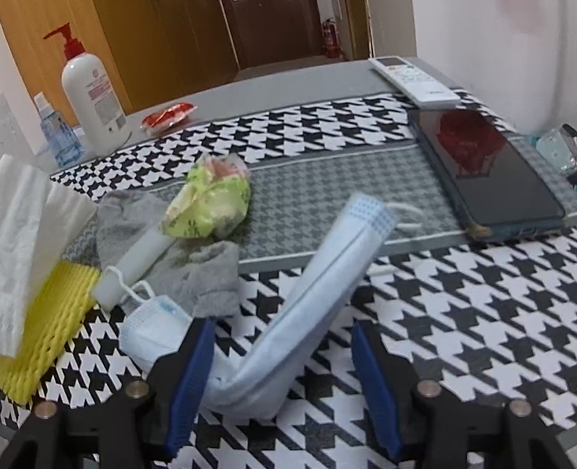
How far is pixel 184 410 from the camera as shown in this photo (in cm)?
7.6

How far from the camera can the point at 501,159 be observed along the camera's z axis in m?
0.199

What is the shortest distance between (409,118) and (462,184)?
11.1 centimetres

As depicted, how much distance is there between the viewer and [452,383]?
0.116 meters

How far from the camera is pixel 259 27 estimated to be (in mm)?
3169

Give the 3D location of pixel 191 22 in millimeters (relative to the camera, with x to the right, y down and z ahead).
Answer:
(-757, -1691, 2112)

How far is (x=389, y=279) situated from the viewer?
164 mm

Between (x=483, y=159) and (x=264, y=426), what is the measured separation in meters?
0.220

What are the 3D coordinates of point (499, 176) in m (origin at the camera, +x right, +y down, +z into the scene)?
(0.143, -0.040, 0.186)

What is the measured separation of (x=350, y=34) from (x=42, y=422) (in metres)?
2.941

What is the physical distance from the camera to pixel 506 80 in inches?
42.25

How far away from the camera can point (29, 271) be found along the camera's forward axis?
147mm

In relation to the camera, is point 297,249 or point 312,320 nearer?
point 312,320

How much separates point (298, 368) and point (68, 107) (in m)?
1.774

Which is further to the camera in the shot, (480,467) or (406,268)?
(406,268)

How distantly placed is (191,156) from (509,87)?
1448 millimetres

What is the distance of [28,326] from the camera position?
0.555 feet

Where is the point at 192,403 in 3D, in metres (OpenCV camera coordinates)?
(-0.028, 0.049, 0.083)

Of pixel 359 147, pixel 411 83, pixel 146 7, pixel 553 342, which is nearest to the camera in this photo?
pixel 553 342

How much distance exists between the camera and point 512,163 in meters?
0.194

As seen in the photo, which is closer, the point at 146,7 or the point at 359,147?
the point at 359,147

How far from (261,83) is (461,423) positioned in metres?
0.480

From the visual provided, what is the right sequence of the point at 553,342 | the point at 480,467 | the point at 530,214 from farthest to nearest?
the point at 530,214 → the point at 553,342 → the point at 480,467
